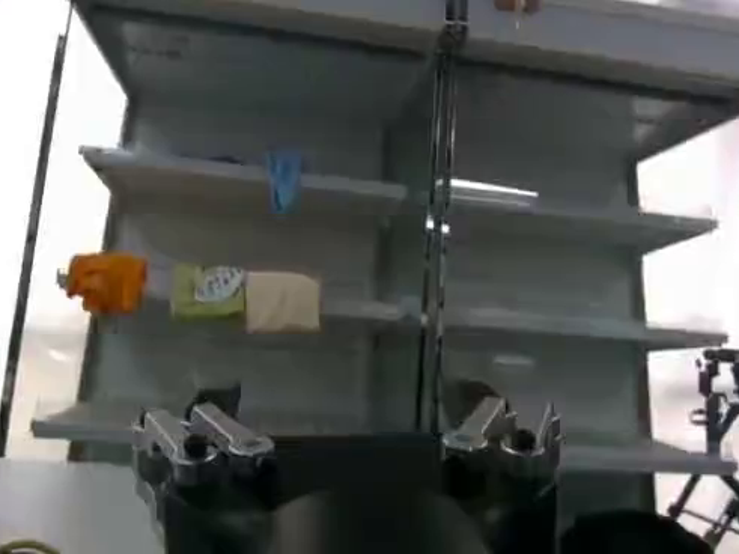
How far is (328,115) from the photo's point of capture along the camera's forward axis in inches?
69.50

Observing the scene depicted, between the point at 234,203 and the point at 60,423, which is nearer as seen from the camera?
the point at 60,423

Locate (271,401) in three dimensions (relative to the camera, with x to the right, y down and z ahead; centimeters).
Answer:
(-32.0, 40.3, 159.3)

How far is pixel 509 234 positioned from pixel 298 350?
0.841 metres

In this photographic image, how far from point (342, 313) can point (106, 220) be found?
901 mm

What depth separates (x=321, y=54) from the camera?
4.914ft

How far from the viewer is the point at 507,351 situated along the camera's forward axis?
1.750 m

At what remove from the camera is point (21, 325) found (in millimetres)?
1060

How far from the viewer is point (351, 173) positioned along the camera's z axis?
1.790m

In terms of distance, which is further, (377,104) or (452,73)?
(377,104)

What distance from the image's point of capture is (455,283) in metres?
1.769

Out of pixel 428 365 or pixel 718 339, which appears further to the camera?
pixel 718 339

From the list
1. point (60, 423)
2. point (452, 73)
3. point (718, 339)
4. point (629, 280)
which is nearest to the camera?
point (60, 423)

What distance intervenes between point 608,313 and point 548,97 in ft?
2.712

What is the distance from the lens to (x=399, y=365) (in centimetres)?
138.4

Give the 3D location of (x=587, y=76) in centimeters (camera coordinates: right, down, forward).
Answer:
(62.2, -57.4, 148.2)

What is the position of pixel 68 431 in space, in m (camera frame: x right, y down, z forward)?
(-0.724, 0.371, 1.132)

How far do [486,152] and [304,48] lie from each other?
24.76 inches

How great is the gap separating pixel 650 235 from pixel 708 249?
1.342ft

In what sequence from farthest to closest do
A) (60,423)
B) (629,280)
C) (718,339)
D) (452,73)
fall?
1. (629,280)
2. (718,339)
3. (452,73)
4. (60,423)

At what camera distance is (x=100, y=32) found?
142.3 centimetres

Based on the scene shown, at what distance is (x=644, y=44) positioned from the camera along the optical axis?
145.2cm

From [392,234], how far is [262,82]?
655mm
